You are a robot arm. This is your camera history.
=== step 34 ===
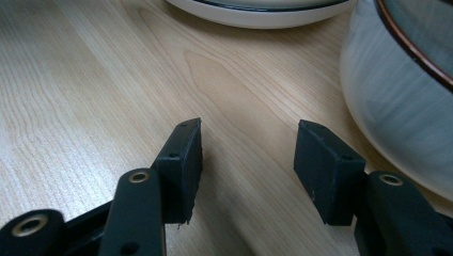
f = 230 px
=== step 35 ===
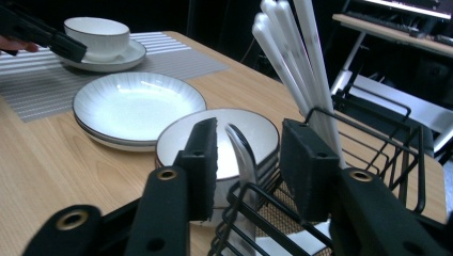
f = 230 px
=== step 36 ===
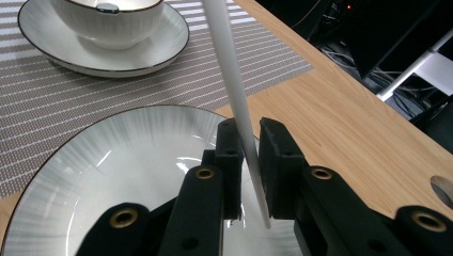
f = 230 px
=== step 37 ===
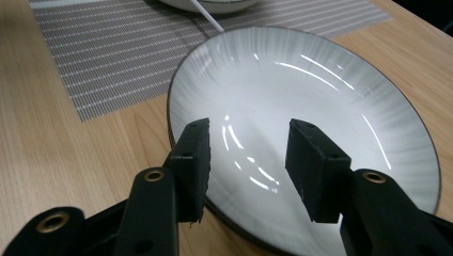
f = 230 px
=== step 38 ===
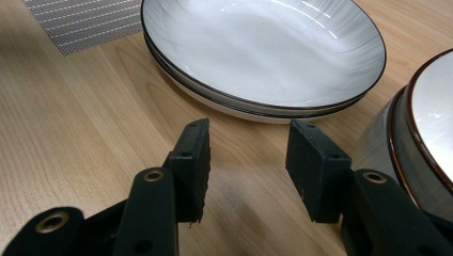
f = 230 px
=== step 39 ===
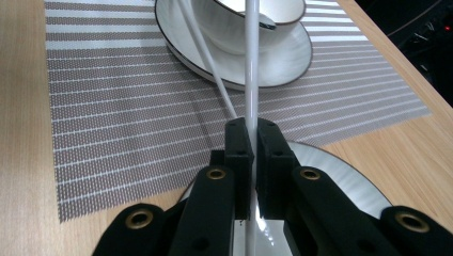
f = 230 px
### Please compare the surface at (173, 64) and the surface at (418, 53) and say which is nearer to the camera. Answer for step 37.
surface at (173, 64)

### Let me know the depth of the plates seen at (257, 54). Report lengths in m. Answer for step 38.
0.197

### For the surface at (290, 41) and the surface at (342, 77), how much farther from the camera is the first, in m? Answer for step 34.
0.058

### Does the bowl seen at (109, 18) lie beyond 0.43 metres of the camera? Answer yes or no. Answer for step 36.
No.

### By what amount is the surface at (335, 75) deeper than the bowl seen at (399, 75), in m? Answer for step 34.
0.079

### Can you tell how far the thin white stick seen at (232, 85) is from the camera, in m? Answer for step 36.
0.076

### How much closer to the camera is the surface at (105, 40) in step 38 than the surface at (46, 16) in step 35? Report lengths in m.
0.906

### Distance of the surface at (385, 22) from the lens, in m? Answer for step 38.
0.281

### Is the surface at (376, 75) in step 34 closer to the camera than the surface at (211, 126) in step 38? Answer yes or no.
Yes.

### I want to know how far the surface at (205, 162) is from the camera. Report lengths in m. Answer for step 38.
0.089

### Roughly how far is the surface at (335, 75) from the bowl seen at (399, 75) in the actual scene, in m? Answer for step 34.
0.083

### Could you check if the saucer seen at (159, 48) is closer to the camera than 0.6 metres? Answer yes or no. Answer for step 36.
Yes.

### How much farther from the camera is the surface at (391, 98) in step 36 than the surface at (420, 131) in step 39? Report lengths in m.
1.312

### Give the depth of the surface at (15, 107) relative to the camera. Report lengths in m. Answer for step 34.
0.124

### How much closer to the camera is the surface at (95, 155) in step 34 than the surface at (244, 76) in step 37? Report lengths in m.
0.087

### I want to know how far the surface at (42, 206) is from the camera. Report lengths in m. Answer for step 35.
0.223

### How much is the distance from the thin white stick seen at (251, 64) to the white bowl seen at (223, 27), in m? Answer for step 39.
0.128

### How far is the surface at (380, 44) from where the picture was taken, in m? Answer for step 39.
0.397

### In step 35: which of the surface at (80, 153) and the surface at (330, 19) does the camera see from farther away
surface at (330, 19)

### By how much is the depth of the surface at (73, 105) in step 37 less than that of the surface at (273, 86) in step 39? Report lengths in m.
0.045

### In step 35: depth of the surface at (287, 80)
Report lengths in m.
0.169

